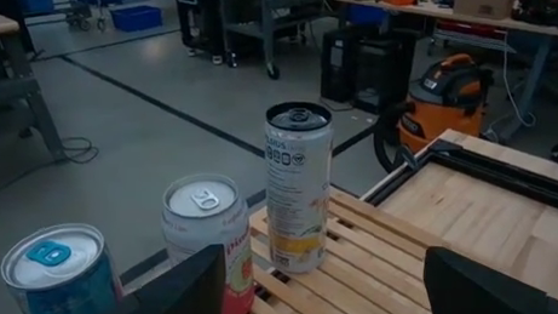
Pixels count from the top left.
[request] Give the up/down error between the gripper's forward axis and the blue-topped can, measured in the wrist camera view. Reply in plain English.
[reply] You need 0.051 m down.
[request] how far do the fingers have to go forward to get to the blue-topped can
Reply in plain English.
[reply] That'd be 0.086 m.
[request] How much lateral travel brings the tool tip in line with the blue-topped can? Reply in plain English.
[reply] Close to 0.139 m left.
